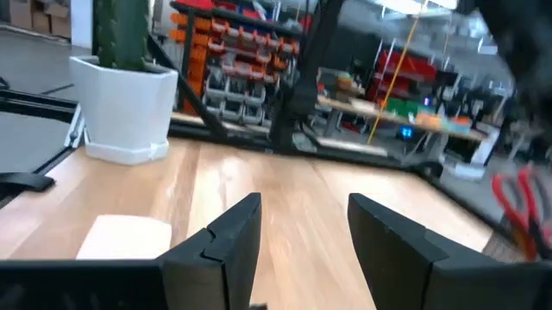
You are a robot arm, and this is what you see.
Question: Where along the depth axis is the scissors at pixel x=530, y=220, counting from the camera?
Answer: 29.9 cm

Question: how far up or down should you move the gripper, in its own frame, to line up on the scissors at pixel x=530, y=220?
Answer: down: 11.5 cm

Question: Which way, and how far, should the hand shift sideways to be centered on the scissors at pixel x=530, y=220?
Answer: right: 26.3 cm

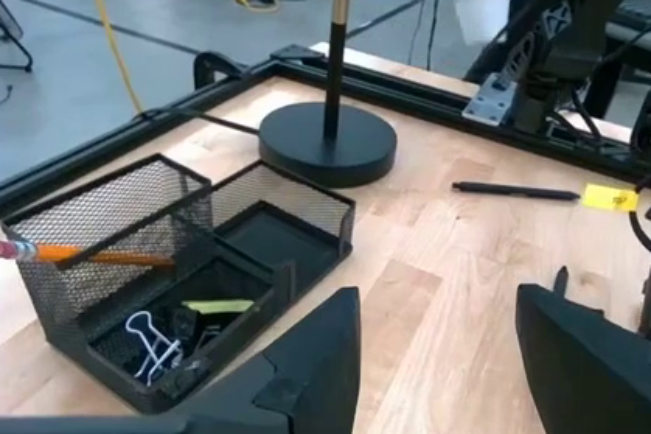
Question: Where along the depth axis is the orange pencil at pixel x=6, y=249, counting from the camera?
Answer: 22.1 cm

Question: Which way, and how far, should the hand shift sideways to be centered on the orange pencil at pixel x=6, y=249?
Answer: left: 18.0 cm

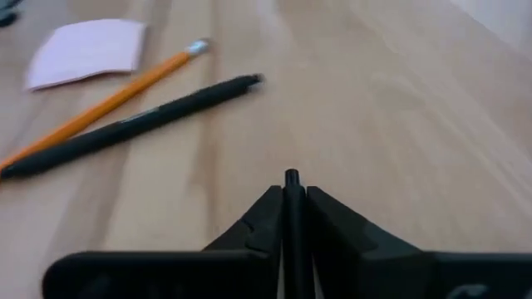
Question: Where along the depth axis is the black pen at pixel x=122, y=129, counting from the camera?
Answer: 14.2 cm

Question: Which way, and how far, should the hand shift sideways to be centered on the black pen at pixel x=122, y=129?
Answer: left: 8.8 cm

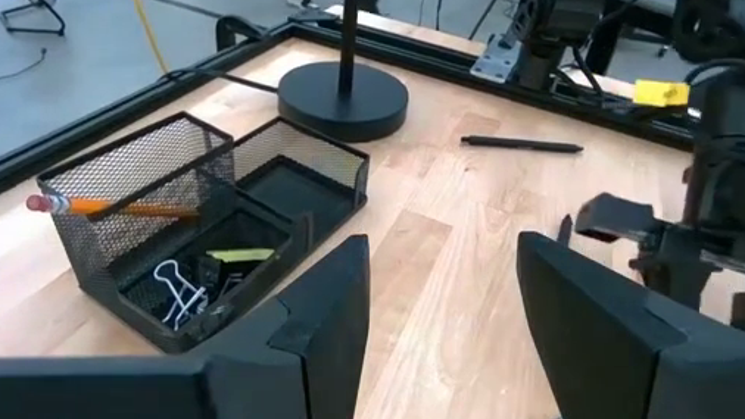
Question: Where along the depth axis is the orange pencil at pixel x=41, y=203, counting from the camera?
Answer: 22.3 cm

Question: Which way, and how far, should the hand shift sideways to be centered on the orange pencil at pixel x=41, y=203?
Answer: left: 17.8 cm

